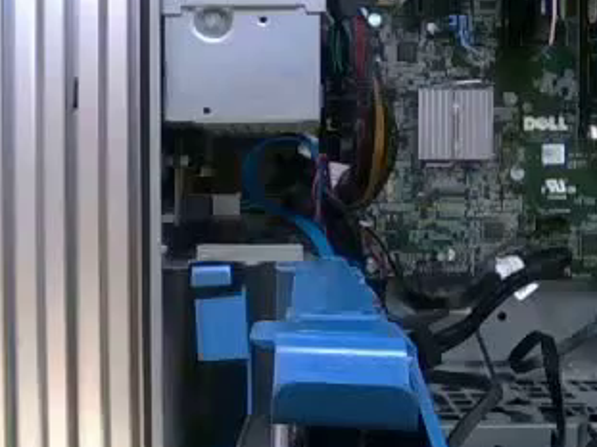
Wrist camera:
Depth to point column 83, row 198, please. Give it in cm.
Estimated at 46.9 centimeters.

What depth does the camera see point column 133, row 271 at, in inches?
The depth is 18.7 inches.

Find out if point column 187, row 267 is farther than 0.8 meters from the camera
No

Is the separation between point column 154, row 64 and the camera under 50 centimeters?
Yes

